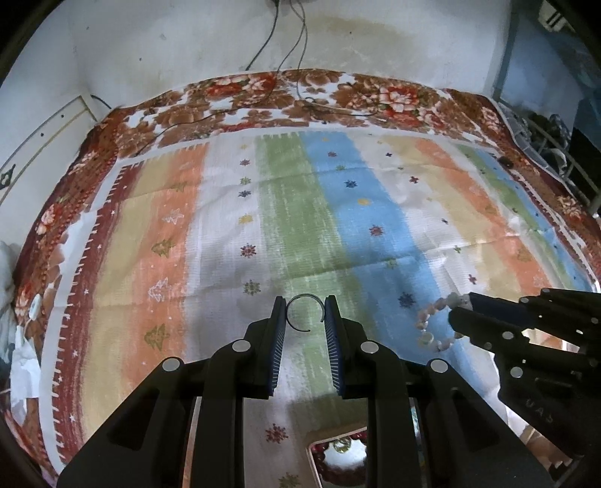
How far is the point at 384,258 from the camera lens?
0.318 metres

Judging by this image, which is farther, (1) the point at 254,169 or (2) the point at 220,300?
(1) the point at 254,169

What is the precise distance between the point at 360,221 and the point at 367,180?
118 millimetres

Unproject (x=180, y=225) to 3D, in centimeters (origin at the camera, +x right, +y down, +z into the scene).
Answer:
(-20.3, -3.8, 33.9)

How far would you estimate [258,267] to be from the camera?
0.301 metres

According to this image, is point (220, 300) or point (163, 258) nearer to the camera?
point (220, 300)

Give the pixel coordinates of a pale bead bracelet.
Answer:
[432,327]

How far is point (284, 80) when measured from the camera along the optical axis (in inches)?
28.28

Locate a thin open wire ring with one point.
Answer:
(304,310)

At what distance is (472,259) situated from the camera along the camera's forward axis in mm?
323

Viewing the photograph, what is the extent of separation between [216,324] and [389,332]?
208 millimetres

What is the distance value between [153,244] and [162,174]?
8.24 inches

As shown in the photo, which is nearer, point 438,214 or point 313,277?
point 313,277

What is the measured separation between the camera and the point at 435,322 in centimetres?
25.8

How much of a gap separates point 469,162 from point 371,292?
0.584m

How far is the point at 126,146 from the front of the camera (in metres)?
0.515

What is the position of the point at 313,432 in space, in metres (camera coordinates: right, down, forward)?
(0.009, 0.191, 0.183)

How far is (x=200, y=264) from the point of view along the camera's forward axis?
0.297m

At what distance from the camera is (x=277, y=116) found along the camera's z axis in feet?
1.979
